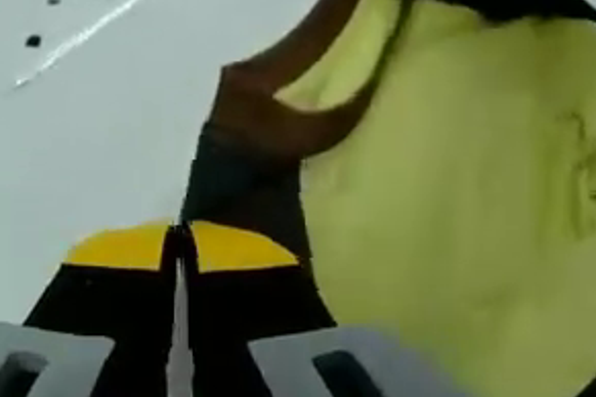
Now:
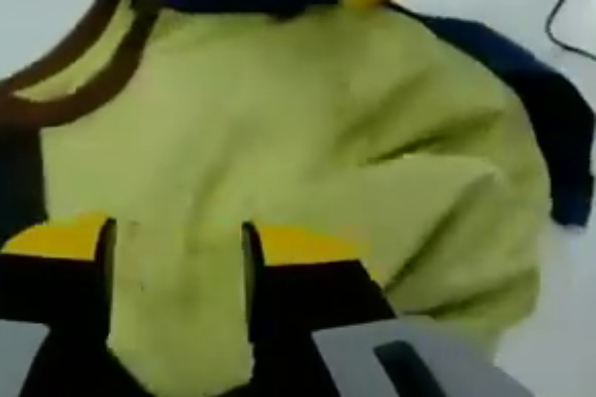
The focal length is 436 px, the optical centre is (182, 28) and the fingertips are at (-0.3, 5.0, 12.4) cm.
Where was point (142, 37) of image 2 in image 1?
[400, 30]
